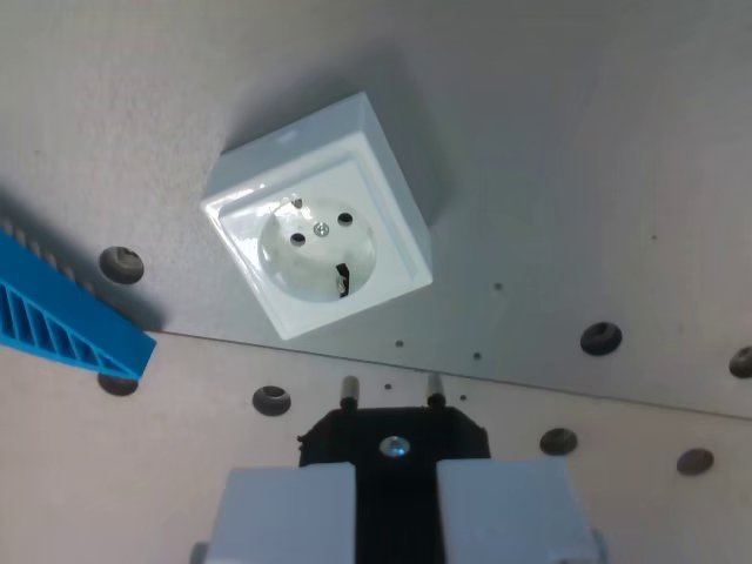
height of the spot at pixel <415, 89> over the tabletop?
0.0 centimeters
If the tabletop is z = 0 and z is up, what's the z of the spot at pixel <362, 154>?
4.7 centimeters
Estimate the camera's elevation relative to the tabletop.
26.8 centimeters
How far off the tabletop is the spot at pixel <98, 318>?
1.8 centimeters
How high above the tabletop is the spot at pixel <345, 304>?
5.1 centimeters
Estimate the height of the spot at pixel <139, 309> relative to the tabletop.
0.0 centimeters
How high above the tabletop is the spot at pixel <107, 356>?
3.3 centimeters
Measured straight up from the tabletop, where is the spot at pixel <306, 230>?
3.3 centimeters
